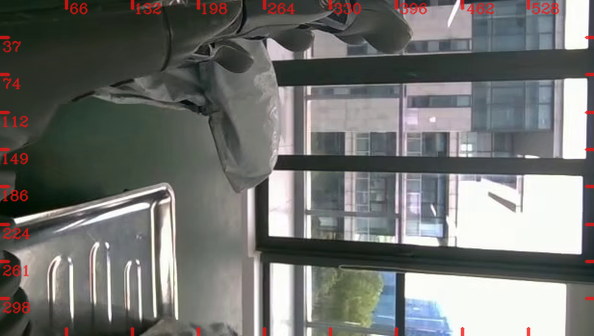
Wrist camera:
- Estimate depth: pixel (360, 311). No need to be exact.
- 3.1 metres
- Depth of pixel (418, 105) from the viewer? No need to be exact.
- 2.8 metres
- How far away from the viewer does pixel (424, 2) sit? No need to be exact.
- 2.8 metres
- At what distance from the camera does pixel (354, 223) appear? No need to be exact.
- 3.0 metres
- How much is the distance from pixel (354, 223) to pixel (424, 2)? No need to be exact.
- 1.6 metres
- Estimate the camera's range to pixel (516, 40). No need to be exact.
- 2.6 metres
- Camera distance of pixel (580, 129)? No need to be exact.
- 2.5 metres
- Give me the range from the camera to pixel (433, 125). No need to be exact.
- 2.8 metres
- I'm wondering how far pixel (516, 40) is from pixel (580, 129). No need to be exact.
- 0.7 metres
